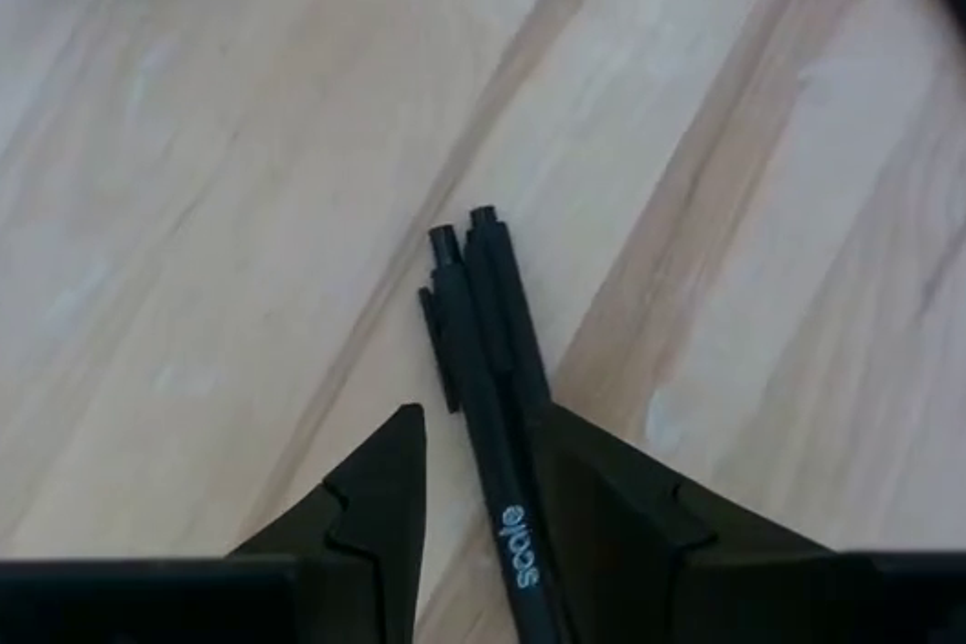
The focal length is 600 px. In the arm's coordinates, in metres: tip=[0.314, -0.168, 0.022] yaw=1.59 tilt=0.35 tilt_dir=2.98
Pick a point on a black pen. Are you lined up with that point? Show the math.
Black pen: pixel (474, 304)
Where the gripper would land: (459, 407)
Gap right in the picture: about 0.004 m
Gap up in the picture: about 0.023 m
Picture right, in the arm's axes = (cos(yaw), sin(yaw)) = (cos(1.59), sin(1.59)) = (-0.019, 1.000)
Picture up, in the arm's axes = (-sin(yaw), cos(yaw)) = (-1.000, -0.019)
Move = gap right * picture right + gap up * picture up = 0.004 * (-0.019, 1.000) + 0.023 * (-1.000, -0.019) = (-0.023, 0.004) m
New position = tip + move = (0.314, -0.168) + (-0.023, 0.004) = (0.291, -0.164) m
Distance to move = sqrt((-0.023)^2 + 0.004^2) = 0.023 m
Lined up (within 0.02 m)? 0.023 >= 0.02, so no
